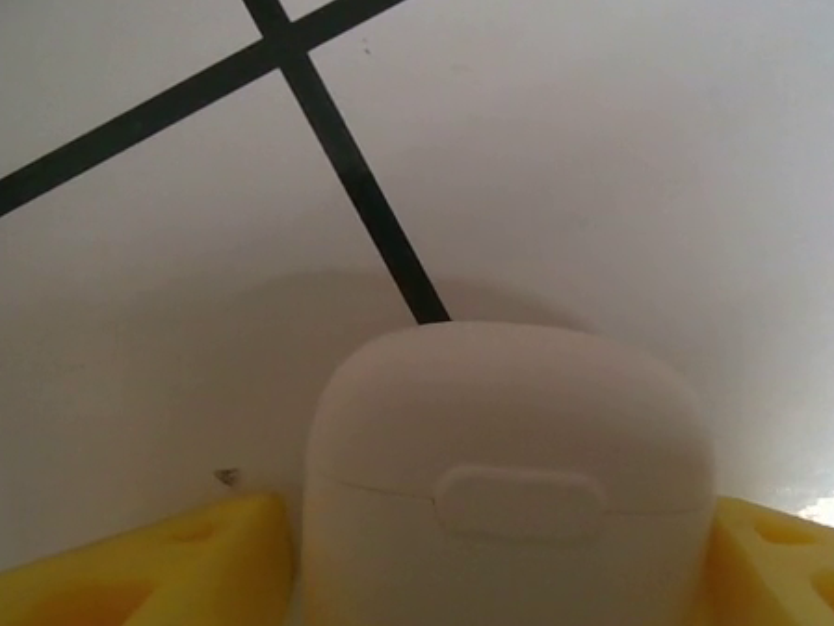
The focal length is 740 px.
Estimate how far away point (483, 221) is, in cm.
9.2
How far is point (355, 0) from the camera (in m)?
0.090
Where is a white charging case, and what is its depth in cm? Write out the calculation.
Position in the image: (509, 487)
Edges: (305, 514), (710, 514)
Apparent size = 710 - 305 = 405 px
Actual size: about 4.3 cm
Distance from the camera = focal length * actual size / apparent size = 740 * 4.3 / 405 = 7.9 cm
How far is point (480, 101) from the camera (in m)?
0.091
